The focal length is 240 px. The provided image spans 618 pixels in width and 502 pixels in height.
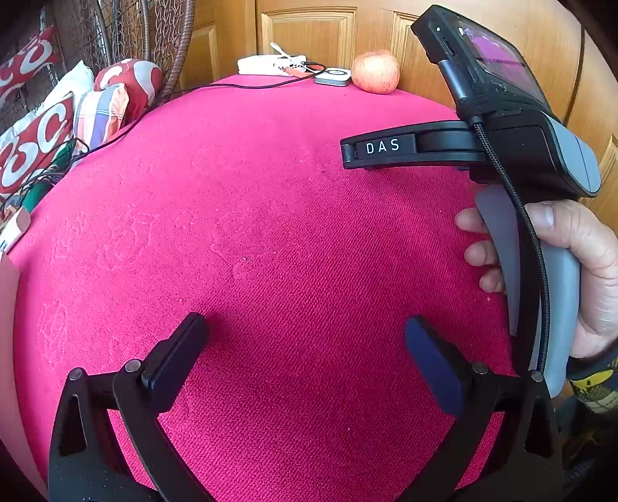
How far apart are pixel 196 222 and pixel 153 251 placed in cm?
3.7

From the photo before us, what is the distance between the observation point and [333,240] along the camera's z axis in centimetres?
14.4

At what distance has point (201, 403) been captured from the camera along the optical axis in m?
0.088

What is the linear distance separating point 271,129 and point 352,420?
0.263 m

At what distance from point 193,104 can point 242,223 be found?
1.043 feet

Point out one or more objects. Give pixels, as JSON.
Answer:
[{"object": "wicker chair", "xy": [170, 50]}]

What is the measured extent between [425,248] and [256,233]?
0.110 meters

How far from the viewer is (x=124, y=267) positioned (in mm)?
130

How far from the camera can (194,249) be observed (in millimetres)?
139

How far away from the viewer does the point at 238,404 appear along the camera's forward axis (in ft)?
0.293

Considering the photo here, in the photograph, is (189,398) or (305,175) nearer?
(189,398)

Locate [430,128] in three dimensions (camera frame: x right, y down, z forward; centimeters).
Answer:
(5.7, -5.7, 8.8)

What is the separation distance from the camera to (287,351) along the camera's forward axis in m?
0.106

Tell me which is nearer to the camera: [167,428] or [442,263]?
[167,428]

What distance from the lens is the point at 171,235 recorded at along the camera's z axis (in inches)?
5.76

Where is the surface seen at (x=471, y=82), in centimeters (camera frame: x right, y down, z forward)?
(7.5, -7.7, 6.7)

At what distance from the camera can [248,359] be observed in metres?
0.103

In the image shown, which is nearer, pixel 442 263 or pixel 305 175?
pixel 442 263
